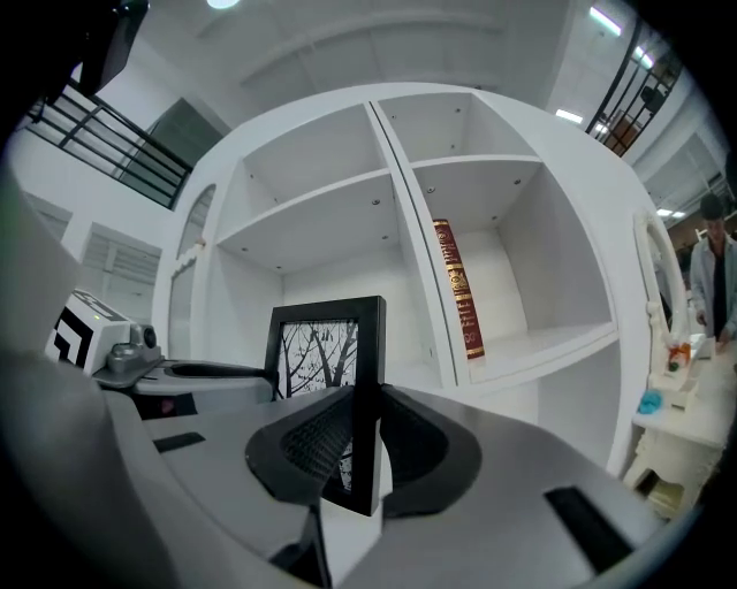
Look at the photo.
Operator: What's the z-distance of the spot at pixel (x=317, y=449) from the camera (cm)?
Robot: 6.4 cm
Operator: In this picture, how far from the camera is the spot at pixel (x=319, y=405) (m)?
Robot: 0.077 m
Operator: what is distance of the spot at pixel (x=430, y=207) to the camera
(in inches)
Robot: 12.7 in
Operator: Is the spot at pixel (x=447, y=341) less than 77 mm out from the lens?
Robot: no
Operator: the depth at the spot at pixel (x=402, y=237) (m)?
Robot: 0.348 m
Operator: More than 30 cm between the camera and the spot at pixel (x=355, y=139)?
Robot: yes
